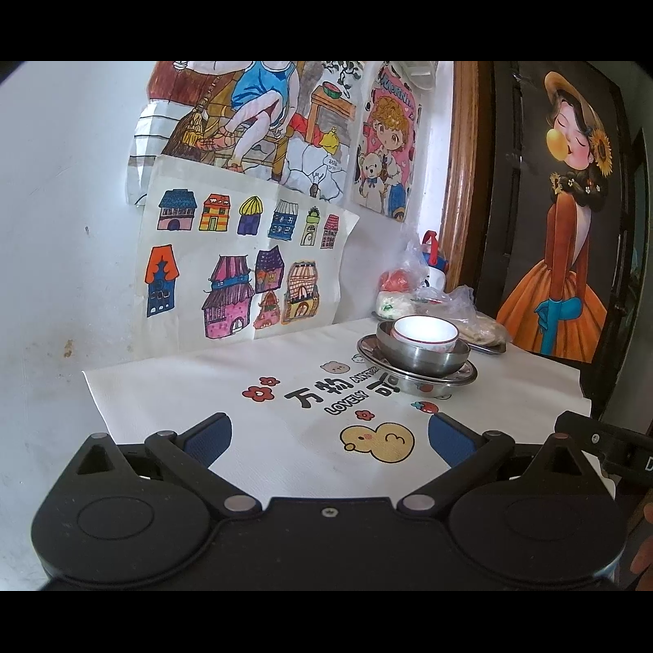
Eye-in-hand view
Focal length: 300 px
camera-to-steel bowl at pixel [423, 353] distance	345 millimeters
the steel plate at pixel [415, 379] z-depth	327 millimeters
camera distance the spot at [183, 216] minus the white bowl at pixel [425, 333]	-78 millimeters
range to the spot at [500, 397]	375 millimeters
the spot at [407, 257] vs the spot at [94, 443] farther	The spot at [407, 257]
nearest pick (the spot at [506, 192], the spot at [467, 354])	The spot at [467, 354]
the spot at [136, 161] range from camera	230 millimeters
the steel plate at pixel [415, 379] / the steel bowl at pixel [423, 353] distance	36 millimeters
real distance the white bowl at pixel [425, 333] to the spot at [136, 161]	400 millimeters
